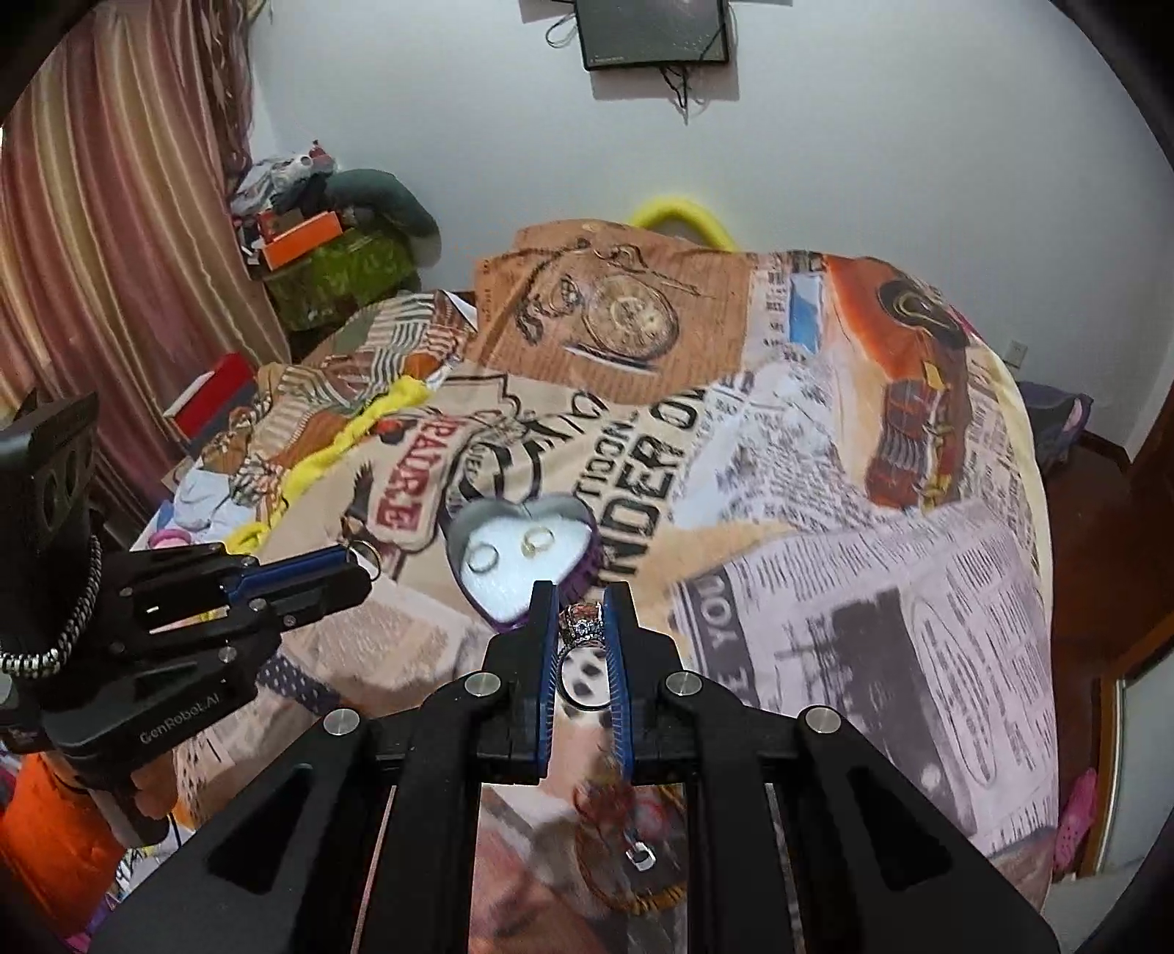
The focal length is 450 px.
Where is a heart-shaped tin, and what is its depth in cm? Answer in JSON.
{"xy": [459, 533], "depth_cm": 30.8}
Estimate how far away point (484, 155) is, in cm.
120.2
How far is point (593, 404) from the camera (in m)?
0.514
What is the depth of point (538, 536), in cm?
30.2
